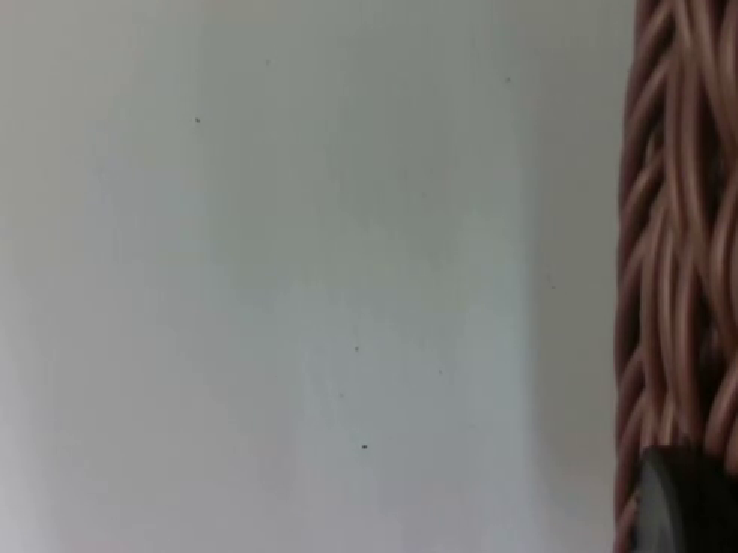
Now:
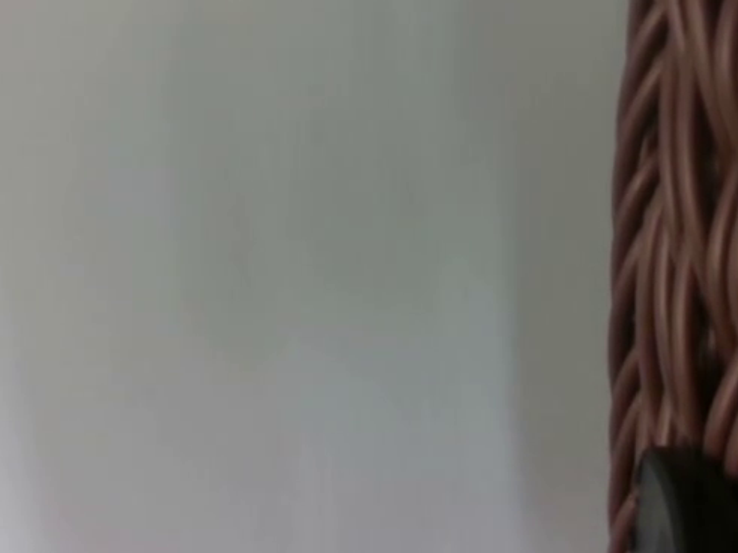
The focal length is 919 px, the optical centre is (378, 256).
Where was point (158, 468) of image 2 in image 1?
[202, 258]
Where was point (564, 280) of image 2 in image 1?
[609, 85]
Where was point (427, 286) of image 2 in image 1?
[467, 86]
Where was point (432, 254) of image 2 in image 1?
[472, 53]
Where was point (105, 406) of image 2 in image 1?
[147, 194]
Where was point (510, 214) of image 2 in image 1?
[553, 13]
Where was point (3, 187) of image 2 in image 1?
out of view
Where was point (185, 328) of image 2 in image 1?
[223, 119]
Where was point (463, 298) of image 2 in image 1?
[505, 100]
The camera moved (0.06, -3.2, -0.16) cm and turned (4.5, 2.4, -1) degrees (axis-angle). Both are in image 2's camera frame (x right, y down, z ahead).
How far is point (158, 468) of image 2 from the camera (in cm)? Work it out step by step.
Same point in image 1: (202, 258)
Lens distortion: small
Without the rotation = (202, 258) rotated by (-4.5, -2.4, 1) degrees = (160, 327)
Shift in y = 327 - 468 = -141 px
Pixels from centre = 327 - 256 = 71 px
Depth = (focal length × move down - pixels from centre × move ahead) / shift = (919 × (-3.2) - 71 × (-0.16)) / (-141) = (-2940.8 - (-11.36)) / (-141) = -2929.44 / (-141) = 20.8 cm
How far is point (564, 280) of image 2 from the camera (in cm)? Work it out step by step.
Same point in image 1: (609, 85)
Lens distortion: small
Without the rotation = (609, 85) rotated by (-4.5, -2.4, 1) degrees = (568, 164)
Shift in y = 164 - 280 = -116 px
Pixels from centre = 164 - 256 = -92 px
Depth = (focal length × move down - pixels from centre × move ahead) / shift = (919 × (-3.2) - (-92) × (-0.16)) / (-116) = (-2940.8 - 14.72) / (-116) = -2955.52 / (-116) = 25.5 cm
